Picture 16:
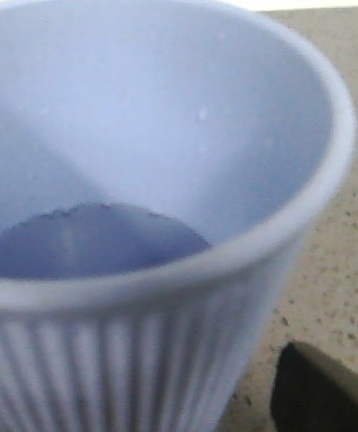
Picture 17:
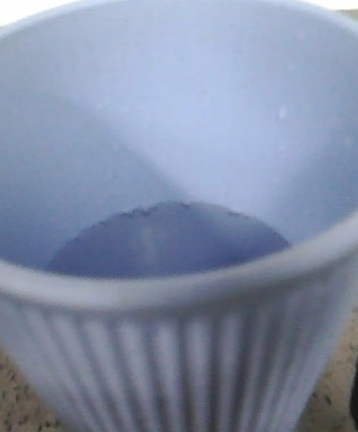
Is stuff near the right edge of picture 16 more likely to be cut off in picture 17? Yes
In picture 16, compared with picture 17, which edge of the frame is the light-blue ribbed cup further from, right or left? Right
